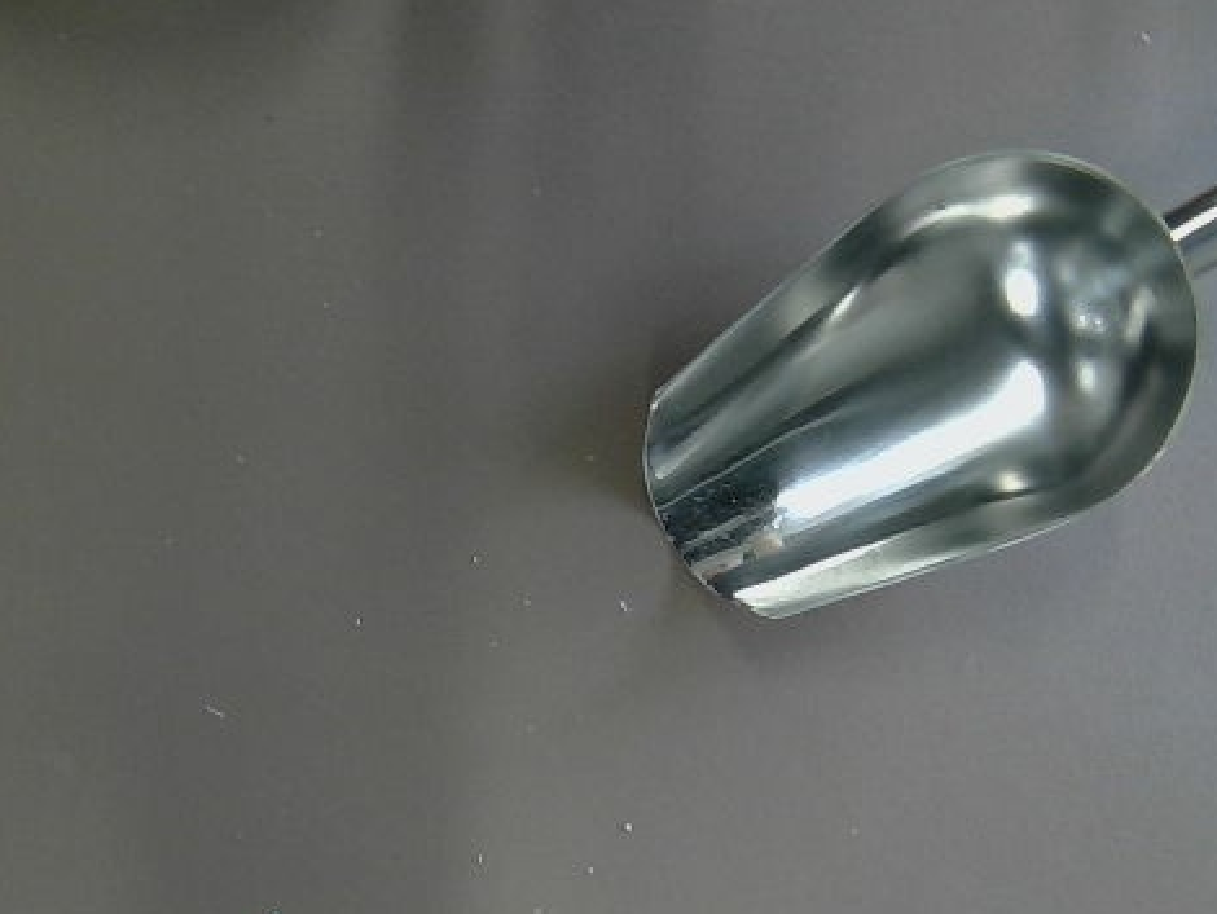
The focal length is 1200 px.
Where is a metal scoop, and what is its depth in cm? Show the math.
Position in the image: (925, 381)
Endpoints: (1005, 153), (1156, 454)
Span in the image = sqrt((1156 - 1005)^2 + (454 - 153)^2) = 337 px
Real span ≈ 8.8 cm
Distance = focal length * real span / span in the image = 1200 * 8.8 / 337 = 31.3 cm
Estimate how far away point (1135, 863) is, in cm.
35.1
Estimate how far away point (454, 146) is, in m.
0.343
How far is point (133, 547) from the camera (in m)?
0.338
